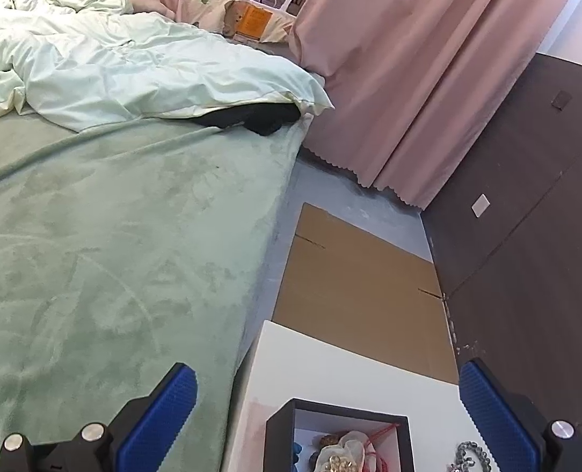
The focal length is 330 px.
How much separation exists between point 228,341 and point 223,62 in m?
0.671

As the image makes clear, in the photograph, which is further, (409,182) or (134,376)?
(409,182)

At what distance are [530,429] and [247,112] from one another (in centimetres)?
67.3

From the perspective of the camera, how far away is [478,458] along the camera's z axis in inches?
10.92

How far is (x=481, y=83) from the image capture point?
4.173ft

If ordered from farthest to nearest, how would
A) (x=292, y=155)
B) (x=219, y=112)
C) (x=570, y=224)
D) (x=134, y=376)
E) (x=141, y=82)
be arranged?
1. (x=570, y=224)
2. (x=292, y=155)
3. (x=219, y=112)
4. (x=141, y=82)
5. (x=134, y=376)

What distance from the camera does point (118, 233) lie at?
339 mm

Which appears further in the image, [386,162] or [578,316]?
[386,162]

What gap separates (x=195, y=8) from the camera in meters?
1.364

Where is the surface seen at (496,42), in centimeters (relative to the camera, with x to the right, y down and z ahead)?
(91.4, -95.0, 112.8)

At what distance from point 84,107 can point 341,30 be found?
1.187 meters

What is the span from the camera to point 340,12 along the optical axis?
1.168m

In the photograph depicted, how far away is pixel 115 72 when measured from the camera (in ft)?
1.730

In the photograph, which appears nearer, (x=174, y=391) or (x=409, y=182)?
(x=174, y=391)

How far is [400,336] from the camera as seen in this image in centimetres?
104.6

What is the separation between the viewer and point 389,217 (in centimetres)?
165.7

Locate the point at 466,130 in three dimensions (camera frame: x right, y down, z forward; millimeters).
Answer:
(851, -547, 1414)

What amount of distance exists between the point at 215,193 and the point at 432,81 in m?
1.302

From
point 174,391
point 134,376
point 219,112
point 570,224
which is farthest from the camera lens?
point 570,224

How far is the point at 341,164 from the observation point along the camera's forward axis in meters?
1.716

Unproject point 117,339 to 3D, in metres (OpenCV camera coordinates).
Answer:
(-0.155, 0.086, 0.251)

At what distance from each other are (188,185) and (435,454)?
1.534ft

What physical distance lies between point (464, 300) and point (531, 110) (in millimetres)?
933
